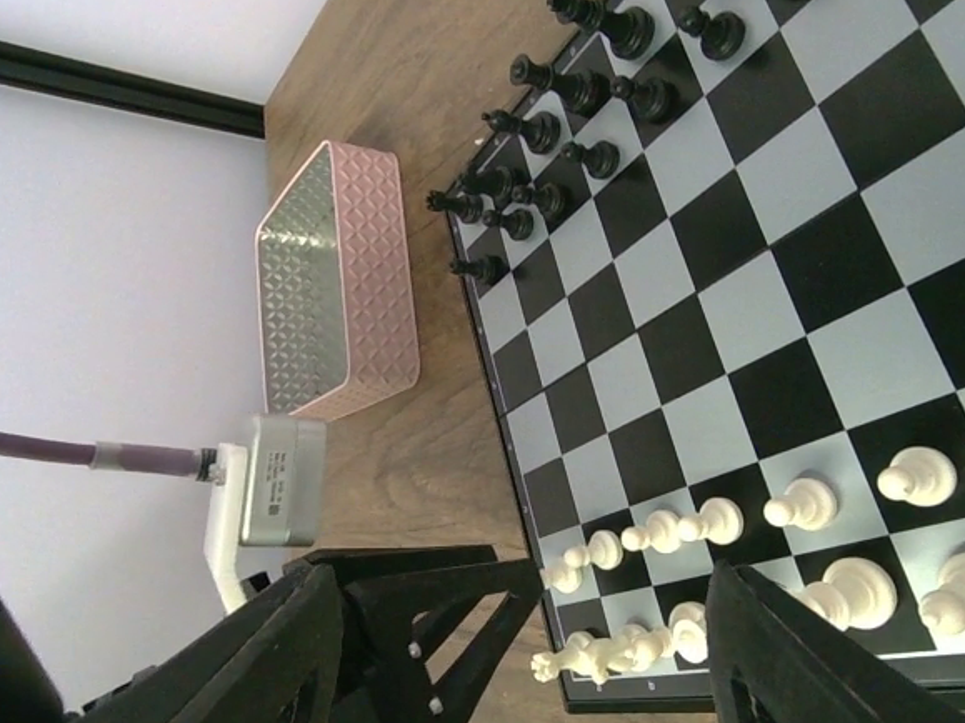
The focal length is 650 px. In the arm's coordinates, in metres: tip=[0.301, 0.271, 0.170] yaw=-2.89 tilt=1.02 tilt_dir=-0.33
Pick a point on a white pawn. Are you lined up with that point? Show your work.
White pawn: pixel (920, 475)
Where the gripper would land if it went straight down: (929, 512)
Offset right in the picture ≈ 0.002 m
Offset up in the picture ≈ 0.011 m
Picture right, in the arm's axes = (cos(yaw), sin(yaw)) = (cos(-2.89), sin(-2.89)) = (-0.969, -0.249)
Picture up, in the arm's axes = (-sin(yaw), cos(yaw)) = (0.249, -0.969)
Move = offset right × picture right + offset up × picture up = 0.002 × (-0.969, -0.249) + 0.011 × (0.249, -0.969) = (0.001, -0.011) m
Target = tip + move = (0.301, 0.271) + (0.001, -0.011) = (0.302, 0.260) m
Length of the move = √(0.001² + (-0.011)²) = 0.011 m
Lined up (within 0.02 m)? 0.011 < 0.02, so yes
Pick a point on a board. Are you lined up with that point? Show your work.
Board: pixel (802, 284)
Where the gripper would land if it went straight down: (929, 512)
Offset right in the picture ≈ -0.034 m
Offset up in the picture ≈ 0.068 m
Picture right, in the arm's axes = (cos(yaw), sin(yaw)) = (cos(-2.89), sin(-2.89)) = (-0.969, -0.249)
Picture up, in the arm's axes = (-sin(yaw), cos(yaw)) = (0.249, -0.969)
Move = offset right × picture right + offset up × picture up = -0.034 × (-0.969, -0.249) + 0.068 × (0.249, -0.969) = (0.050, -0.057) m
Target = tip + move = (0.301, 0.271) + (0.050, -0.057) = (0.351, 0.214) m
Length of the move = √(0.050² + (-0.057)²) = 0.076 m
Lined up (within 0.02 m)? 0.076 ≥ 0.02, so no
